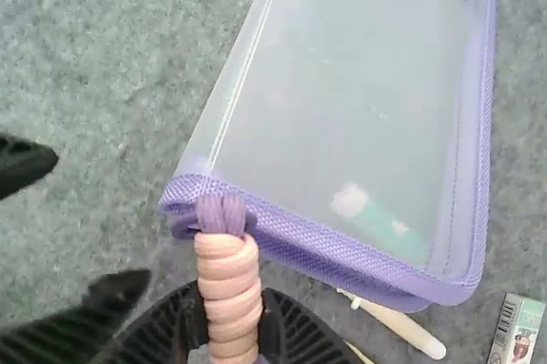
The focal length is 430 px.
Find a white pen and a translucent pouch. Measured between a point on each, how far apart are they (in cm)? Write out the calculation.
White pen: at (398, 328), depth ~ 27.1 cm
Translucent pouch: at (360, 124), depth ~ 26.2 cm
Gap across the image ~ 12.8 cm
Depth gap = 27.1 - 26.2 = 0.9 cm
Straight-line distance = sqrt(gap across the image**2 + depth gap**2) = sqrt(12.8**2 + 0.9**2) = 12.8 cm
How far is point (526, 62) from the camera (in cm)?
26.8
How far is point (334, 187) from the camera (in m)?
0.26
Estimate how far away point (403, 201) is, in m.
0.27
